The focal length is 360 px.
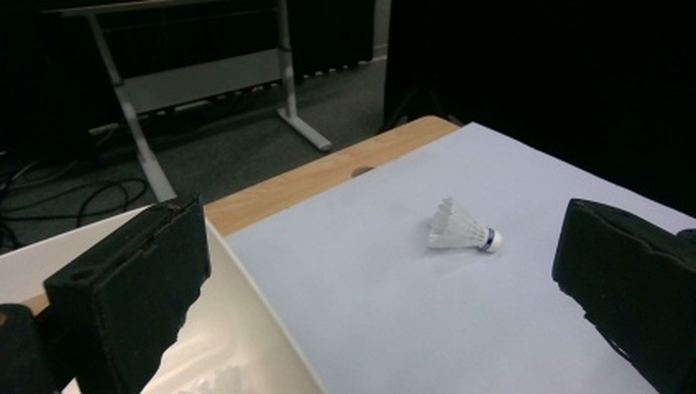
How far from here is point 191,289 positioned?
3.24 inches

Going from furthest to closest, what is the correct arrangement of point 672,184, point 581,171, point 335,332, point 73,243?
point 672,184 → point 581,171 → point 335,332 → point 73,243

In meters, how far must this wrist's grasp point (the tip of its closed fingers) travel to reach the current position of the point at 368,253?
0.303

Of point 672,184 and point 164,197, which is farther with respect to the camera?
point 164,197

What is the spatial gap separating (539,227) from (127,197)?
5.195ft

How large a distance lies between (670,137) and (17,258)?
1.234 metres

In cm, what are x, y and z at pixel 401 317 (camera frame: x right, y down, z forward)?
(5.3, 11.7, 34.5)

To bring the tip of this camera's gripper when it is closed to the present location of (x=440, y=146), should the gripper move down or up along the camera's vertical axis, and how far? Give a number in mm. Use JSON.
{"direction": "up", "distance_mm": 91}

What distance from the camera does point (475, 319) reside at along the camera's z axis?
34.5 centimetres

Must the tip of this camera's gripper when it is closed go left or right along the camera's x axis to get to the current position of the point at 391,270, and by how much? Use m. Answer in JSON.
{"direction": "right", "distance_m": 0.039}

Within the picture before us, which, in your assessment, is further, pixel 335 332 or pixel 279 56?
pixel 279 56

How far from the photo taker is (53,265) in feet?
0.743

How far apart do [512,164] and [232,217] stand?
0.429 meters

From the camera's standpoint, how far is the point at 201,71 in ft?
5.302

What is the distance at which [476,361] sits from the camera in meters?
0.312

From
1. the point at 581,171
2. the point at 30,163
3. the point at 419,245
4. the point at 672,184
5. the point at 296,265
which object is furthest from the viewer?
the point at 30,163

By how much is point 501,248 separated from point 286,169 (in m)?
1.322

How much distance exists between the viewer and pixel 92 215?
4.653ft

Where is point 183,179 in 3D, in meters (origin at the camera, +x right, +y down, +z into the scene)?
(-0.729, -0.078, 1.581)

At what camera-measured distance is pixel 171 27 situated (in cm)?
167.0

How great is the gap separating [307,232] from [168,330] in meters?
0.362

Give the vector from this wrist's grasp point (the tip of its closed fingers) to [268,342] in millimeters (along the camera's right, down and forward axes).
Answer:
(-58, 80, 100)

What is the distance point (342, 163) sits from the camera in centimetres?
59.0

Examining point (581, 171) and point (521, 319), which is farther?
point (581, 171)

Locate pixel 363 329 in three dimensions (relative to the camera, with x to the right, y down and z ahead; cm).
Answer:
(1.6, 12.4, 33.4)

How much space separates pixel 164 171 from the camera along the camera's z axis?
5.354 ft

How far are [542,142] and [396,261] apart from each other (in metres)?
1.064
